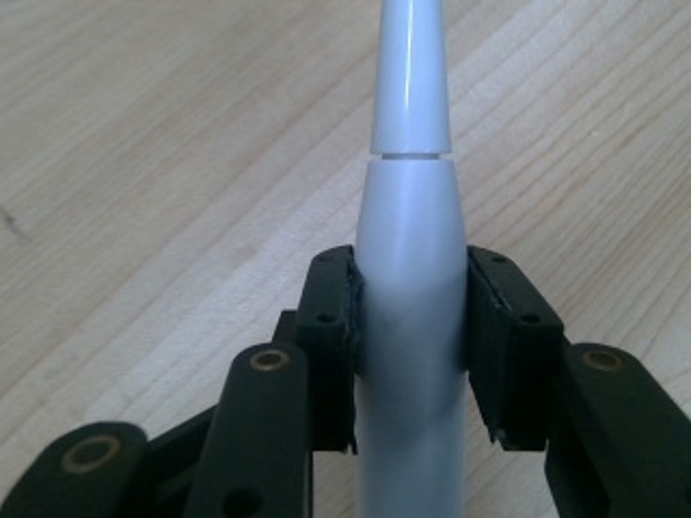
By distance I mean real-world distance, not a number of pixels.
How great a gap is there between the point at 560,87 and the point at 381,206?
95 millimetres

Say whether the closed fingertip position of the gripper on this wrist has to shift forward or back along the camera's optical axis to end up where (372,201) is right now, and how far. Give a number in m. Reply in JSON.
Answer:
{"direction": "back", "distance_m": 0.022}

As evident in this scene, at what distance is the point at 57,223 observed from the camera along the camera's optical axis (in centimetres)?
15.7

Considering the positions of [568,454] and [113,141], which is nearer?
[568,454]

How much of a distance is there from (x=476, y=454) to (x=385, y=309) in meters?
0.079

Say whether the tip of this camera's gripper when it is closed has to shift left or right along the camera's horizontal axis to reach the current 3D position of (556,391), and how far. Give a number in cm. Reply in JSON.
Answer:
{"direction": "right", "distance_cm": 2.0}

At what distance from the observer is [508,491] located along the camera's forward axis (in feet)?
0.463

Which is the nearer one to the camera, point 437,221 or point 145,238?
point 437,221

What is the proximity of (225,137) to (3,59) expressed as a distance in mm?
82

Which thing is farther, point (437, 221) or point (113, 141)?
point (113, 141)

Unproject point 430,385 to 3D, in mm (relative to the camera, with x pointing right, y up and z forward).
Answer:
(17, -25, 92)

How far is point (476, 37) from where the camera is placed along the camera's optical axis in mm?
150

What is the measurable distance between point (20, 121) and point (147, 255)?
0.064 m

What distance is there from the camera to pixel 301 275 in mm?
150

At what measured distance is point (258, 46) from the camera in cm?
15.5

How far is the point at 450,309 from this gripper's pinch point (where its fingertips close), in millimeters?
23

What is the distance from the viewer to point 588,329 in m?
0.142

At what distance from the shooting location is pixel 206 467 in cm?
5.2

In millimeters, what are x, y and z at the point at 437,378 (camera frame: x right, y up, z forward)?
(18, -24, 92)

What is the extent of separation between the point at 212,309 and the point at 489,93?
0.112 m

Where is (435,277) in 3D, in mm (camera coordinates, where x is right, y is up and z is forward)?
(17, -3, 89)

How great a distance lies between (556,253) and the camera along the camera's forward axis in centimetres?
14.4

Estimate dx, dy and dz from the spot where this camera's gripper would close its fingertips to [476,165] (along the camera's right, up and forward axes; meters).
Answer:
(0.028, 0.037, 0.035)

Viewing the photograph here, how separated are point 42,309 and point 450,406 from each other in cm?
13.6

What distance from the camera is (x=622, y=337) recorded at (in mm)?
141
